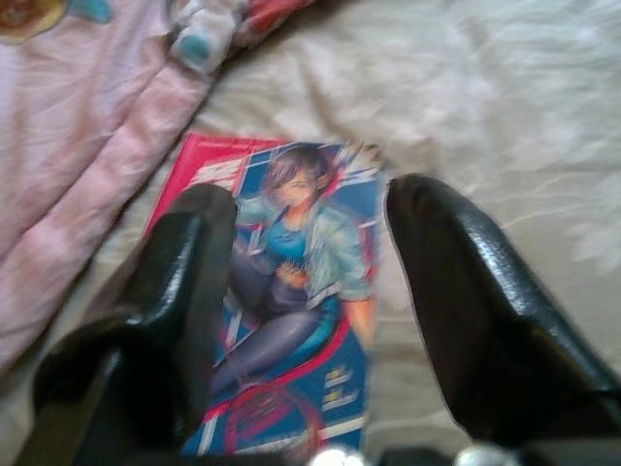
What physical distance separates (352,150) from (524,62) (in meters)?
0.215

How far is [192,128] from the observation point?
1.036 ft

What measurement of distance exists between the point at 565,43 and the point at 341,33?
22.3 cm

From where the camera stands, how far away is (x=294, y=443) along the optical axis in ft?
0.593

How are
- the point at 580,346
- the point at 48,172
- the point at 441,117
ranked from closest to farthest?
the point at 580,346, the point at 48,172, the point at 441,117

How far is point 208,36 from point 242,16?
4.4cm

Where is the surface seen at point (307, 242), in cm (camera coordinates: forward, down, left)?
(24.4, 0.9, 0.0)

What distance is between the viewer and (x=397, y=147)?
303 millimetres

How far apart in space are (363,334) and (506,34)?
36.1cm

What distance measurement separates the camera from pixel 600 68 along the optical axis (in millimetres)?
359

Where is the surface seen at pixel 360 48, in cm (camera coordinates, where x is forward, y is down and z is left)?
(38.5, -17.9, -5.3)

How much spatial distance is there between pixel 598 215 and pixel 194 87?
316 millimetres

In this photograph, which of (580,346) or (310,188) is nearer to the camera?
(580,346)

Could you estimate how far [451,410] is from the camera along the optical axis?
0.260 feet

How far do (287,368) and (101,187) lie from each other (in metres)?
0.177

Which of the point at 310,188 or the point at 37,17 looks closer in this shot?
the point at 310,188

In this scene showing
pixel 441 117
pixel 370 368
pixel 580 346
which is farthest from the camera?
pixel 441 117

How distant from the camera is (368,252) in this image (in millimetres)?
239

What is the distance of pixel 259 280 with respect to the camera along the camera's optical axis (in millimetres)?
229

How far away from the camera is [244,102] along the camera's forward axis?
0.338 m

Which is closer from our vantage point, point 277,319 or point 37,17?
point 277,319

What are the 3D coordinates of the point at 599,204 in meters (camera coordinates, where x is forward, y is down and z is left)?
(0.268, -0.016, -0.203)

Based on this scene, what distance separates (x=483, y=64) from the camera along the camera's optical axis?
0.367 m
